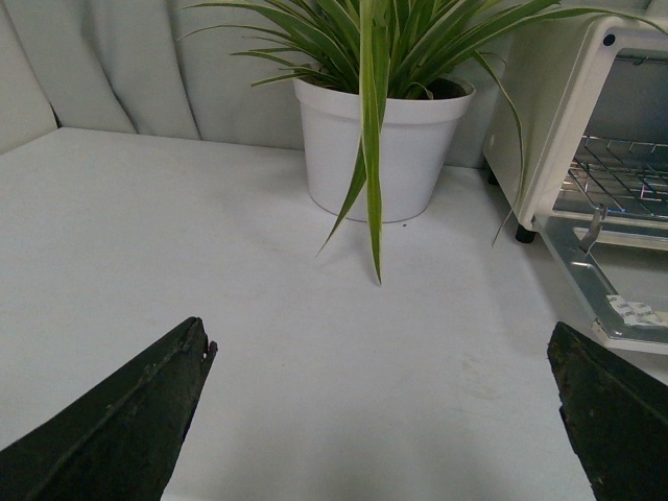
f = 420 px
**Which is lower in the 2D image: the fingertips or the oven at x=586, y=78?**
The fingertips

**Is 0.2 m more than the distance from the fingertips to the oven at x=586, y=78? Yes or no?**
No

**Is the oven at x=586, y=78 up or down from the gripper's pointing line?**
Up

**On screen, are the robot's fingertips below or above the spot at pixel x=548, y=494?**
Above

